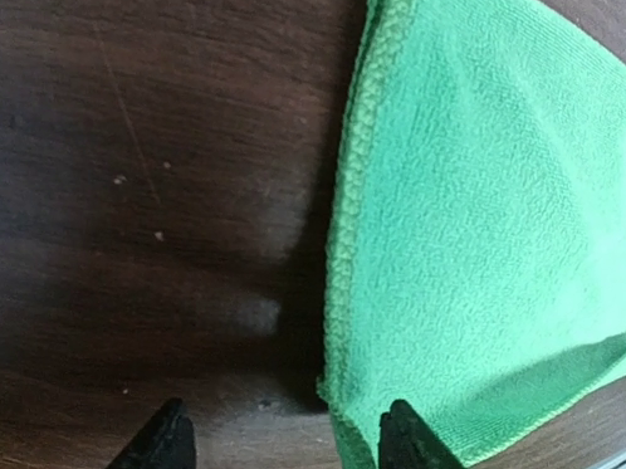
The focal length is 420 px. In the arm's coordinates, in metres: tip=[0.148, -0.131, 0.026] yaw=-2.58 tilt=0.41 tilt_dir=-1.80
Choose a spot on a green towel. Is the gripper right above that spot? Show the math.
Green towel: at (502, 243)
Where the gripper would land: (265, 380)
Offset right in the image: about 0.076 m
Offset up in the image: about 0.036 m
Image right, in the arm's axes = (cos(yaw), sin(yaw)) = (cos(-2.58), sin(-2.58)) = (-0.846, -0.533)
Image up, in the arm's axes = (-sin(yaw), cos(yaw)) = (0.533, -0.846)
Move = offset right * image right + offset up * image up = 0.076 * (-0.846, -0.533) + 0.036 * (0.533, -0.846) = (-0.045, -0.071) m
Target = tip + move = (0.148, -0.131) + (-0.045, -0.071) = (0.103, -0.202) m
Distance to move = sqrt((-0.045)^2 + (-0.071)^2) = 0.084 m
Lined up (within 0.02 m)? 0.084 >= 0.02, so no
